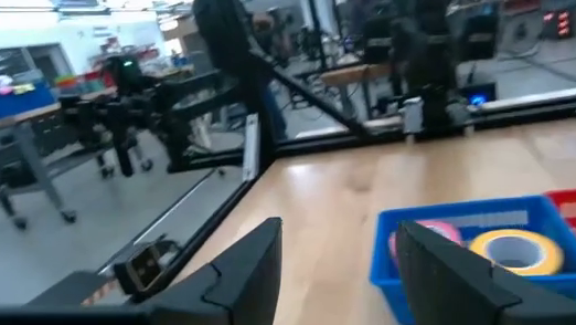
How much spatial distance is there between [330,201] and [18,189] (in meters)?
3.588

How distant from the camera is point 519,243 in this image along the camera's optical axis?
0.275m

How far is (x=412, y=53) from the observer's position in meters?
0.503

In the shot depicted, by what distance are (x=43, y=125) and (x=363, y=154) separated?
335.4cm

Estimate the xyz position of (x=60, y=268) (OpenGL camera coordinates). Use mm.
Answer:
(-1467, -681, -2362)

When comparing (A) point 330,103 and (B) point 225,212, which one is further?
(A) point 330,103

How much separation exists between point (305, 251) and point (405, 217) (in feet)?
0.448

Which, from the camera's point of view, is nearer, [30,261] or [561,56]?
[30,261]

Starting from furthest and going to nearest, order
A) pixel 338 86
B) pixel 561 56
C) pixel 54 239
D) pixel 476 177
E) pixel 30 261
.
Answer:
pixel 561 56 → pixel 54 239 → pixel 30 261 → pixel 338 86 → pixel 476 177

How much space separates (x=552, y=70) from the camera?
3.176 meters

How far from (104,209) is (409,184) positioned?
10.560ft

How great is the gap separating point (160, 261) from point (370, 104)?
304.9 cm

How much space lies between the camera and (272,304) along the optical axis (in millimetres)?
89

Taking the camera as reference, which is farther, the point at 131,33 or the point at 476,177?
the point at 131,33

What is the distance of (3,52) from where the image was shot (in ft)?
11.536

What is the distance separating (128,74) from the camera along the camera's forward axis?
79.8cm

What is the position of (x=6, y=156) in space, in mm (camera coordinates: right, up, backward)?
(-2382, 49, -3155)

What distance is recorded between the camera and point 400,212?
35.5 cm

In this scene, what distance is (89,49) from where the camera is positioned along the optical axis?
3.905m

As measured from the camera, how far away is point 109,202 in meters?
3.313

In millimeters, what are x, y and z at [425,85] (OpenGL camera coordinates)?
(260, 145, -668)

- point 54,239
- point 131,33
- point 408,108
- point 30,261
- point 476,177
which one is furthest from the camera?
point 131,33

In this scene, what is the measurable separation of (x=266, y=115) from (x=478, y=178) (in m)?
0.445
